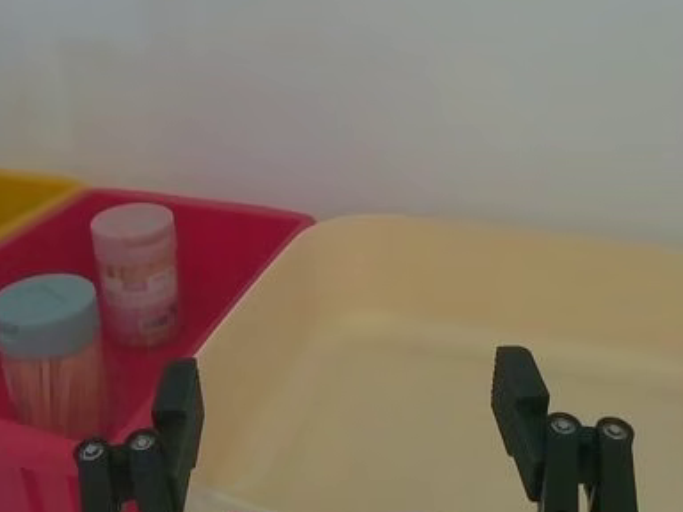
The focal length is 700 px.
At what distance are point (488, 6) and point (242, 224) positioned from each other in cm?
20.7

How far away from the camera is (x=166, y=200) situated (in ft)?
1.562

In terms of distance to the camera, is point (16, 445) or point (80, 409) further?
point (80, 409)

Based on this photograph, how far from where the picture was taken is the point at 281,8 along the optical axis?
470 mm

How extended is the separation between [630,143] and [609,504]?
1.135 feet

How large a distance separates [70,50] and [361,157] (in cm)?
24.6

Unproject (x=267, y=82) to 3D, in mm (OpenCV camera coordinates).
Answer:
(-53, -125, 498)

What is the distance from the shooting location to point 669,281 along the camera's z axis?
0.402 metres

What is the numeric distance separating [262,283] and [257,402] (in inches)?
2.47

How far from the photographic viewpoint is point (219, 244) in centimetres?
47.0

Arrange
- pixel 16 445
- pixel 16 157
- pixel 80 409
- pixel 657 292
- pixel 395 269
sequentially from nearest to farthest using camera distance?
pixel 16 445 < pixel 80 409 < pixel 657 292 < pixel 395 269 < pixel 16 157

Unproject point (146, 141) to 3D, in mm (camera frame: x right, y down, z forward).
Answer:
(-154, -91, 546)

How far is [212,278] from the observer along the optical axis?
1.576ft

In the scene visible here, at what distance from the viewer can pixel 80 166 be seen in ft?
1.888

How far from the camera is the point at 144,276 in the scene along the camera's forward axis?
41.2 cm

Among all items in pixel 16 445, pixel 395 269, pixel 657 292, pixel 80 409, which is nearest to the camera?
pixel 16 445

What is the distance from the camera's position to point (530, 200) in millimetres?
472

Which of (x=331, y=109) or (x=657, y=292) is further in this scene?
(x=331, y=109)

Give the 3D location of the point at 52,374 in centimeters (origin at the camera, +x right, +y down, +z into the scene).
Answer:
(-13.7, 5.6, 32.8)

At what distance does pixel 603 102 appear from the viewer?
428mm

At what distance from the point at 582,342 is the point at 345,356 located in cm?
14.4

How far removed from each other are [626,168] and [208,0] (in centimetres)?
30.3
